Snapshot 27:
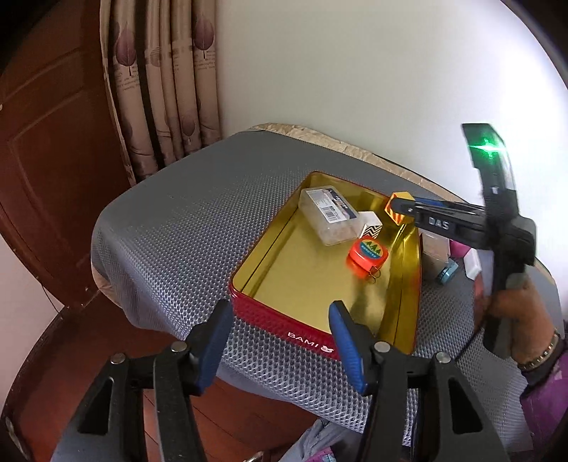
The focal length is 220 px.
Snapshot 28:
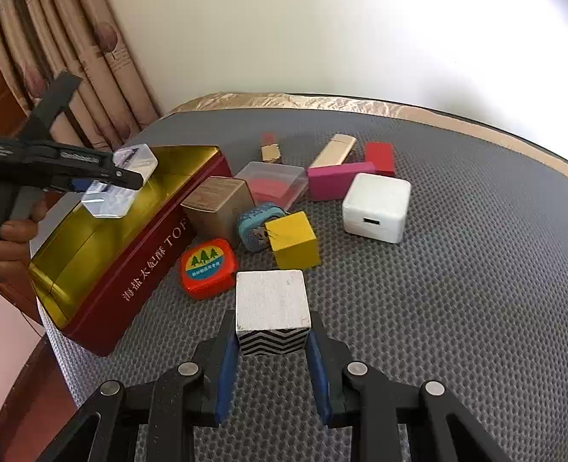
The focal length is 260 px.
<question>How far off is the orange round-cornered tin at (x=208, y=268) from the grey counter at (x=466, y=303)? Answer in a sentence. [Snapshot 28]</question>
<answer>The vector from the grey counter at (x=466, y=303) to the orange round-cornered tin at (x=208, y=268) has a length of 19.8 cm.</answer>
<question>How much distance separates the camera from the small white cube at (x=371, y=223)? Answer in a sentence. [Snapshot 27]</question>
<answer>Along the camera's viewing axis, the small white cube at (x=371, y=223) is 29.8 cm out.</answer>
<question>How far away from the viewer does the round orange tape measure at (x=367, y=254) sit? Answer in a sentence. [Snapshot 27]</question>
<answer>The round orange tape measure at (x=367, y=254) appears at a camera distance of 27.4 cm.</answer>
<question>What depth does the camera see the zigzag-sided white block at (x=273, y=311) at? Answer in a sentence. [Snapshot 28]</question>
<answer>The distance from the camera to the zigzag-sided white block at (x=273, y=311) is 9.9 cm.</answer>
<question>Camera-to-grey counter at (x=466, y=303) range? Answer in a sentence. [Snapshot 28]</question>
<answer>From the lens, the grey counter at (x=466, y=303) is about 15.2 cm away.</answer>
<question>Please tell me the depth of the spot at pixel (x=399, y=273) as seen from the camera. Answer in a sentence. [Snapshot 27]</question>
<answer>Relative to the camera, the spot at pixel (x=399, y=273) sits at a depth of 26.0 cm.</answer>
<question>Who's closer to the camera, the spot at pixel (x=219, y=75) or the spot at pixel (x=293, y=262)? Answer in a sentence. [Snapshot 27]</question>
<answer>Comparing how far the spot at pixel (x=219, y=75) and the spot at pixel (x=293, y=262) are from the camera, the nearer is the spot at pixel (x=293, y=262).</answer>
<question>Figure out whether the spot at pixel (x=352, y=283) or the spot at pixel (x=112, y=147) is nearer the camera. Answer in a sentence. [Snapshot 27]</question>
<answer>The spot at pixel (x=112, y=147) and the spot at pixel (x=352, y=283) differ in depth, and the closer of them is the spot at pixel (x=352, y=283).</answer>
